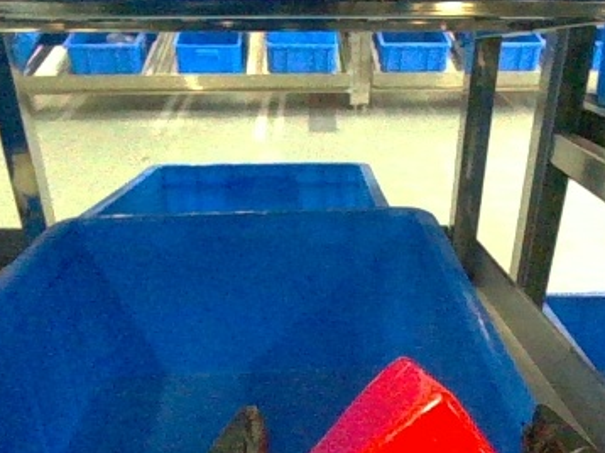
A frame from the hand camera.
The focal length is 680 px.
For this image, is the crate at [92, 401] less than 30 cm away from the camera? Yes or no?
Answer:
No.
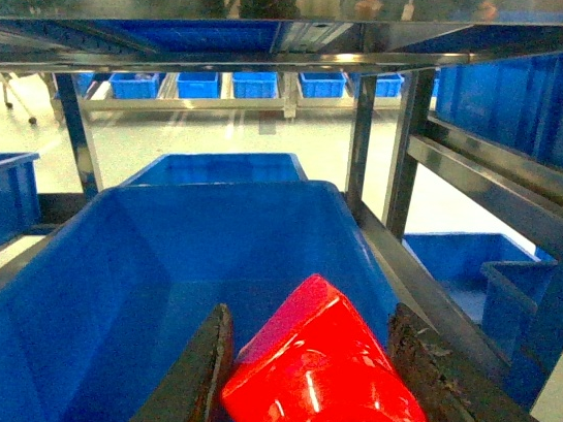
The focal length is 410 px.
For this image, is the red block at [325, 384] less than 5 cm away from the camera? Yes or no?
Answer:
No.
